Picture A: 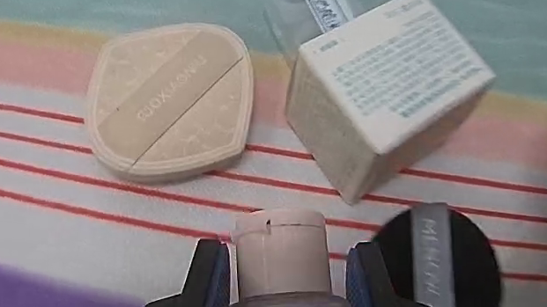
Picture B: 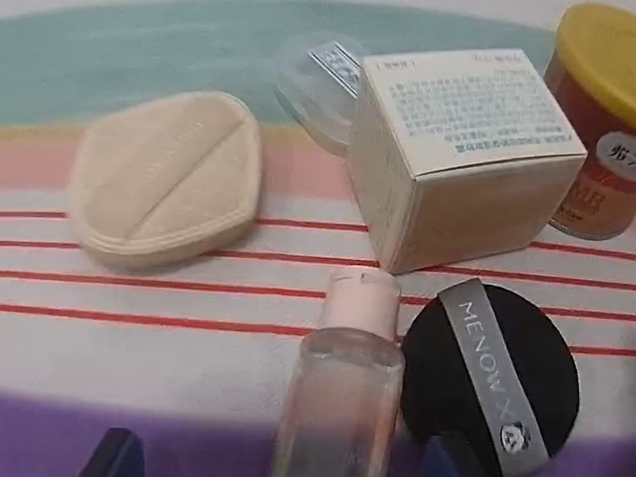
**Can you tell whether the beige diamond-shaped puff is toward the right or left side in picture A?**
left

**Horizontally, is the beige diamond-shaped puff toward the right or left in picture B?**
left

